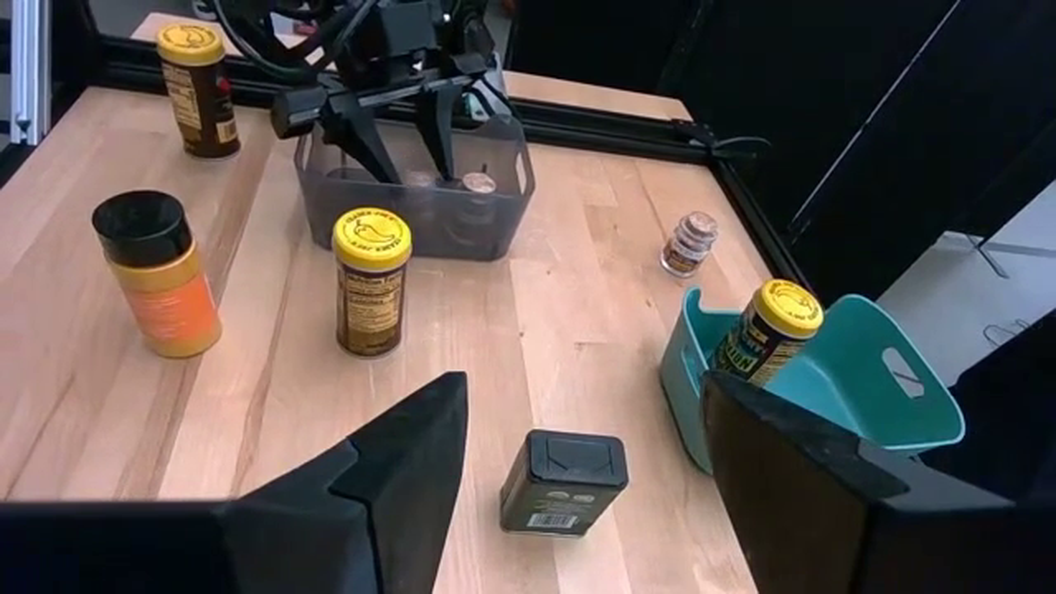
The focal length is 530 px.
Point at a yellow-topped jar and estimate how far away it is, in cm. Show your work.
Location: (372, 231)
Edge pixels: (339, 282), (403, 282)
Apparent size = 403 - 339 = 64 px
Real size ≈ 4.1 cm
Distance from the camera = focal length × real size / apparent size = 530 × 4.1 / 64 = 34.0 cm
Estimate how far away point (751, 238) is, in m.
0.63
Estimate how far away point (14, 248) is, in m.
0.39
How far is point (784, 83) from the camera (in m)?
1.30
